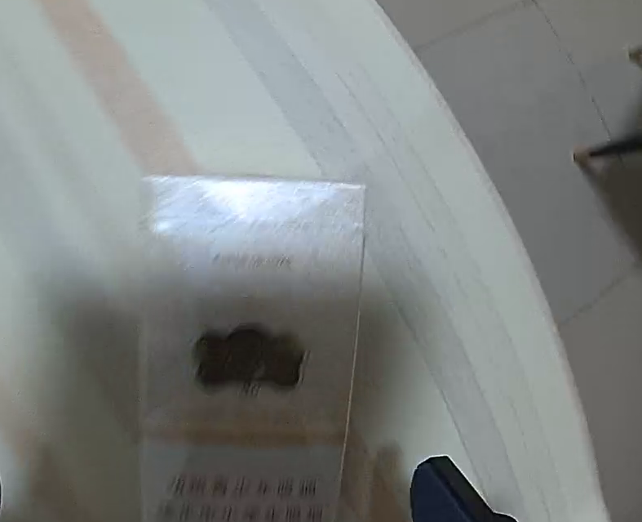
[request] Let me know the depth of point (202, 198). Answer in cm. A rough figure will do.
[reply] It's 13 centimetres away.
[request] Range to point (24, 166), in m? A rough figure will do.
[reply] 0.12 metres.
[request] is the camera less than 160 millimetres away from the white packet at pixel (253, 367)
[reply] Yes.
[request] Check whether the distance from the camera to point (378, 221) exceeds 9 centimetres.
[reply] Yes.
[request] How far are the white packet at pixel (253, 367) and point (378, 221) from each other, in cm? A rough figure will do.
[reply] Approximately 5 centimetres.
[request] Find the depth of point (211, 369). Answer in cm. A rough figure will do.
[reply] Its depth is about 12 centimetres.
